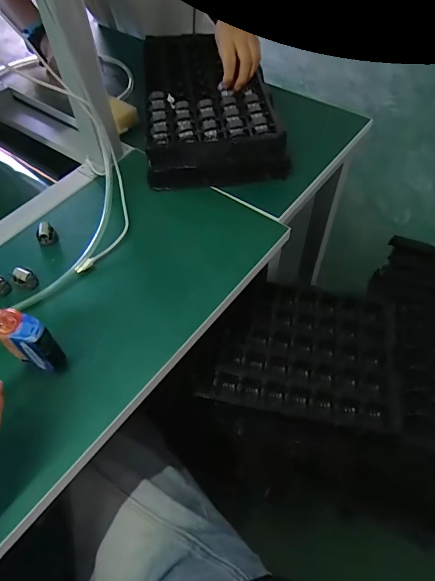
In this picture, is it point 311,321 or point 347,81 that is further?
point 347,81

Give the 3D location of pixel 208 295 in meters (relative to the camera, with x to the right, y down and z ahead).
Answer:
(-0.011, 0.007, 0.496)

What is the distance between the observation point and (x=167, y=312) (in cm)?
48.9

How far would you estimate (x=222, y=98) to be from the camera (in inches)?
25.79

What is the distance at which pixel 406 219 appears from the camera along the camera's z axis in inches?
59.24

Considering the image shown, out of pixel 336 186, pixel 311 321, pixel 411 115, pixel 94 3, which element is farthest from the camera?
pixel 411 115

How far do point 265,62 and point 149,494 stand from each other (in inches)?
81.84

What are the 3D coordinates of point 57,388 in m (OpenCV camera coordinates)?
(-0.169, 0.104, 0.427)

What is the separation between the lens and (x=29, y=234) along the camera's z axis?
545mm

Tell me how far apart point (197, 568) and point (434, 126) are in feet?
6.61

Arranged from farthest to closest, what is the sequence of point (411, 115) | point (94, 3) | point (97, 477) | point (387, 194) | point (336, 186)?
point (411, 115) > point (387, 194) > point (94, 3) > point (336, 186) > point (97, 477)

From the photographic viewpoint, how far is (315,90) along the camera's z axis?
6.848ft

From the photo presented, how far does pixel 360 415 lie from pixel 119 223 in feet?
1.33

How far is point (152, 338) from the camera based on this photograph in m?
0.47

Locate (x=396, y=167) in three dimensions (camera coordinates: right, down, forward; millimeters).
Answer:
(712, -491, 1606)

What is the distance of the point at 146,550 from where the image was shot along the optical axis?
45.7 centimetres

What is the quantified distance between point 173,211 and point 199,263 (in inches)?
3.87

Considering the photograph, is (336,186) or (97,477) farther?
(336,186)

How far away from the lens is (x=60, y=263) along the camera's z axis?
1.751 feet

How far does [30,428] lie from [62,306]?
0.14 metres

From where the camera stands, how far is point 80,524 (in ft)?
1.68

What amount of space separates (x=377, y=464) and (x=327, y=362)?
210 millimetres

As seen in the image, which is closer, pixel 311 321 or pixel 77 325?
pixel 77 325
